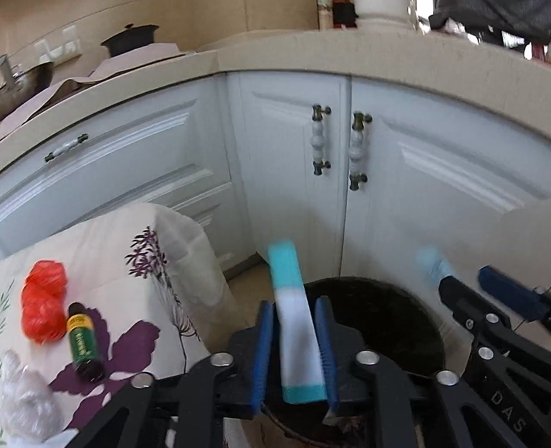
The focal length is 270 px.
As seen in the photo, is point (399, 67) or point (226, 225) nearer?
point (399, 67)

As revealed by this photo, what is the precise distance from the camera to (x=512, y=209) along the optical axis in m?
0.19

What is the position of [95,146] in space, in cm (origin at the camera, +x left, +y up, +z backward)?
(41.0, 18.1, -48.1)

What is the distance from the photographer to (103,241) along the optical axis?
0.26m

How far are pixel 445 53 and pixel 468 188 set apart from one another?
5.89 inches

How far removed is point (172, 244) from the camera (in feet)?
1.10

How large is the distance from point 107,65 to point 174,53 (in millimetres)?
193

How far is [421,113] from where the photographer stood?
0.25 metres

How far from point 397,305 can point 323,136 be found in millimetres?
288

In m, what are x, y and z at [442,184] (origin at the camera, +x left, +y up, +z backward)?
(-0.195, 0.050, -0.266)

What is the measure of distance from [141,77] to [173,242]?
39.8 cm

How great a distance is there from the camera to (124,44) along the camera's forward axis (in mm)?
567

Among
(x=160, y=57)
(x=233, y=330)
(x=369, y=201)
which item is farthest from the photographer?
(x=160, y=57)

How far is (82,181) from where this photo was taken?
0.49 metres

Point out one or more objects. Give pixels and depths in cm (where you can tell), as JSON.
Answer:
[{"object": "black trash bin", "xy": [380, 311], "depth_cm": 39.4}, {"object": "small dark bottle", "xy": [82, 344], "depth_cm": 13.0}, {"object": "white box", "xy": [38, 445]}, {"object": "floral tablecloth", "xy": [139, 255], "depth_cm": 22.8}, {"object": "red plastic bag", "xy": [43, 301]}]

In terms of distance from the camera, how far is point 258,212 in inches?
30.63

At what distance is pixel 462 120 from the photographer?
0.677 feet

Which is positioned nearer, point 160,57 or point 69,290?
point 69,290
